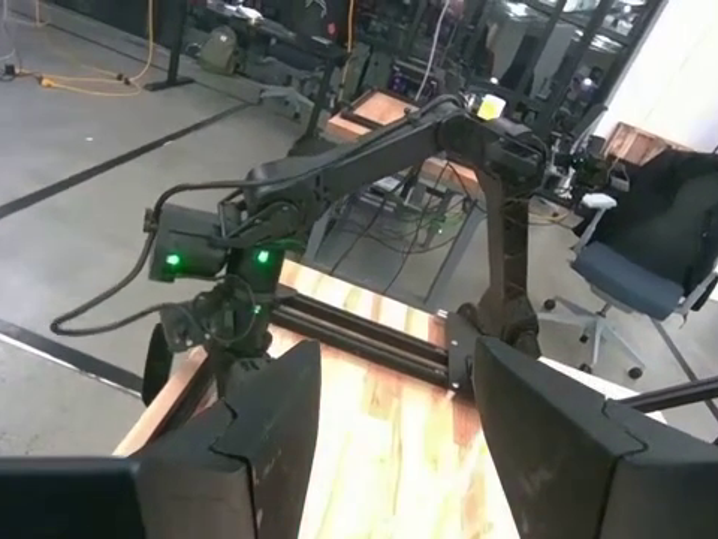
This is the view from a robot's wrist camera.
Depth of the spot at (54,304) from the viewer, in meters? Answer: It's about 1.731 m away.
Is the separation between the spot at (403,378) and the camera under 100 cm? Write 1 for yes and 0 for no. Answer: 1
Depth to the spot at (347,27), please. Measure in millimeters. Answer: About 4049 mm from the camera.
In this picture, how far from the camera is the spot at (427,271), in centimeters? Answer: It's 262.2 cm away.
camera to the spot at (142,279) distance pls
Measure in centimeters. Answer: It's roughly 197.5 cm from the lens.
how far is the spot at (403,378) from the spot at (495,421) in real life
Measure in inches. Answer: roughly 24.8 in
